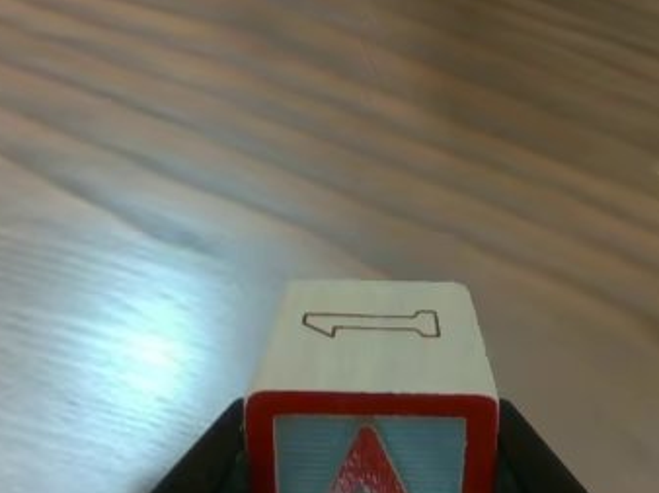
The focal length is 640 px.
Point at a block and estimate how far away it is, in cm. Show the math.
Pixel: (371, 404)
Edge pixels: (246, 419), (496, 419)
Span in the image = 496 - 246 = 250 px
Actual span ≈ 3.0 cm
Distance = focal length * actual span / span in the image = 640 * 3.0 / 250 = 7.7 cm
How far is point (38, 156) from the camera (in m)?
0.192
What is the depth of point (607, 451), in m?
0.214
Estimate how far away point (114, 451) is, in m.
0.211
